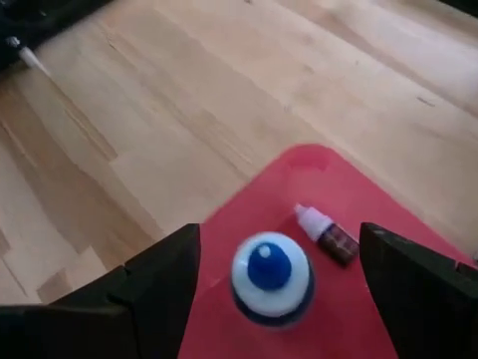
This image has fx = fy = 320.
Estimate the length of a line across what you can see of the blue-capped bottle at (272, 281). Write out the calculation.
Actual size ~ 3.4 cm
Opposite edges: (272, 232), (272, 326)
Apparent size = 326 - 232 = 94 px
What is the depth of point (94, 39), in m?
0.32
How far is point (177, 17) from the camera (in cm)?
32.3
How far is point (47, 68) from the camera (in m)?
0.31
